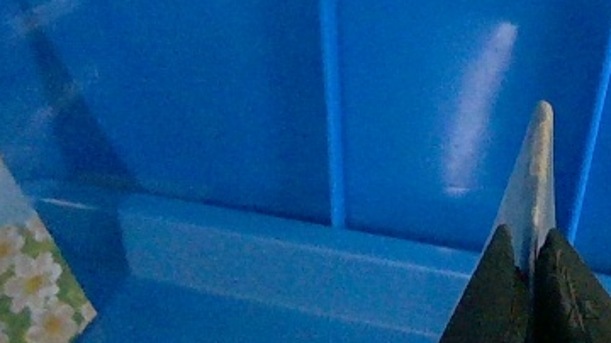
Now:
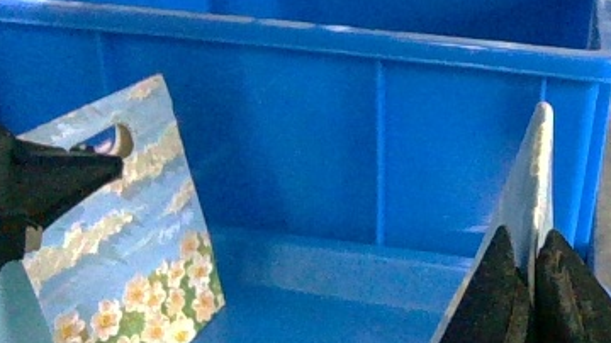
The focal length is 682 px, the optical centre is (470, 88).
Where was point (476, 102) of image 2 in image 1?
[493, 17]
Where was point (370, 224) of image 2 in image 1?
[320, 193]
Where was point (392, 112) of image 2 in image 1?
[347, 29]
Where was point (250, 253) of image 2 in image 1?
[135, 233]
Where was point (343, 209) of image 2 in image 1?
[277, 170]
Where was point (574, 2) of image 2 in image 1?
out of view
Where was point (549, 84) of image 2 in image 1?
out of view
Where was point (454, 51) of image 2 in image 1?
out of view
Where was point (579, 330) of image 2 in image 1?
on the gripper
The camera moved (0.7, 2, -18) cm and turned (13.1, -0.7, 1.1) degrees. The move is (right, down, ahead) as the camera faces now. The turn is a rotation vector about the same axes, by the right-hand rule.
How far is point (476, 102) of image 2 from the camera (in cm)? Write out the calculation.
Match in image 1: (493, 17)
Lens distortion: small
Without the rotation = (493, 17) rotated by (-13.1, 0.7, -1.1) degrees = (502, 173)
Parallax in y = 173 − 102 = 71 px
Pixels from centre = 173 − 88 = 85 px
Depth = (focal length × move down − pixels from centre × move ahead) ÷ parallax = (682 × 2 − 85 × (-18)) ÷ 71 = (1364 − (-1530)) ÷ 71 = 2894 ÷ 71 = 40.8 cm
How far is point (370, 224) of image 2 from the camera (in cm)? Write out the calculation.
Match in image 1: (320, 193)
Lens distortion: small
Without the rotation = (320, 193) rotated by (-13.1, 0.7, -1.1) degrees = (323, 364)
Parallax in y = 364 − 224 = 140 px
Pixels from centre = 364 − 88 = 276 px
Depth = (focal length × move down − pixels from centre × move ahead) ÷ parallax = (682 × 2 − 276 × (-18)) ÷ 140 = (1364 − (-4968)) ÷ 140 = 6332 ÷ 140 = 45.2 cm
